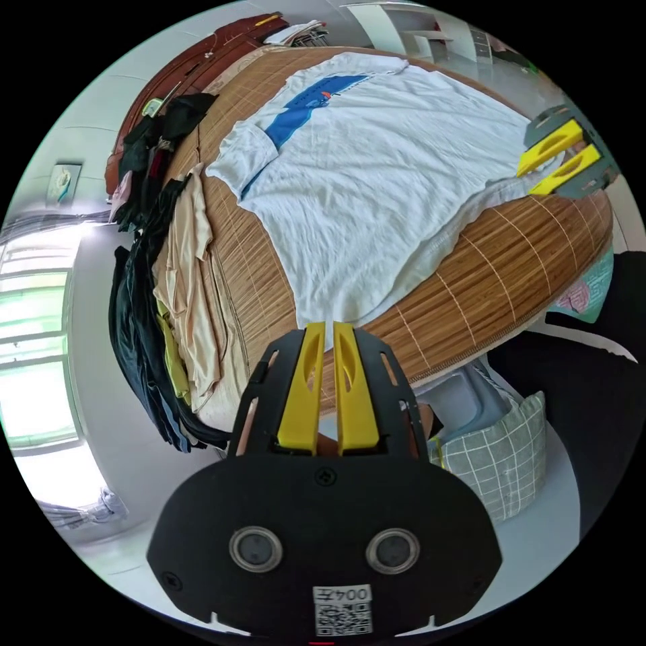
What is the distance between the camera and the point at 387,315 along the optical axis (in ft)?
0.699

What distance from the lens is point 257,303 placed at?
34.3 cm

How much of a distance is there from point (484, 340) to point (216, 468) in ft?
0.811

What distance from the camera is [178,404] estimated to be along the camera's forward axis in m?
0.460

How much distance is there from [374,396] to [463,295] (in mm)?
171

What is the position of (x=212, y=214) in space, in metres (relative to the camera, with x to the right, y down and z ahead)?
(-0.313, -0.317, 0.412)

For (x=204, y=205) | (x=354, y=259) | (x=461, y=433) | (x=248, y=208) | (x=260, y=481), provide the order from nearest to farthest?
(x=260, y=481) < (x=354, y=259) < (x=461, y=433) < (x=248, y=208) < (x=204, y=205)

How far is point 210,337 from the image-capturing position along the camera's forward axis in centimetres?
41.2

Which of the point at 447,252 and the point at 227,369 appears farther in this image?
the point at 227,369

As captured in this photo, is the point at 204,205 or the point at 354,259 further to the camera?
the point at 204,205

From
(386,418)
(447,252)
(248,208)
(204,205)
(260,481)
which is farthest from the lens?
(204,205)

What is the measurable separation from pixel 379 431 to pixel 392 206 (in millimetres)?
269

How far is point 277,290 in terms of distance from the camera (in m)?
0.320

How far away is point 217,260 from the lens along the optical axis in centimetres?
40.4

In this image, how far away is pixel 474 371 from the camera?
0.432 m

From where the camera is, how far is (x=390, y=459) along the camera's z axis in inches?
1.95

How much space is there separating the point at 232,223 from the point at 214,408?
1.478 feet

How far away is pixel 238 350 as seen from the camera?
1.197 ft

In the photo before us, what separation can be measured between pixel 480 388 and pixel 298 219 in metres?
0.553

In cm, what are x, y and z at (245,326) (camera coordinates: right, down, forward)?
(-16.0, -0.6, 35.8)

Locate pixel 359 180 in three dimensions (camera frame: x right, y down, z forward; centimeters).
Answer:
(5.1, -23.2, 24.0)

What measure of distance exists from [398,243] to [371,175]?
0.132 metres

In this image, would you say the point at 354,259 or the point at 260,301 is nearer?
the point at 354,259
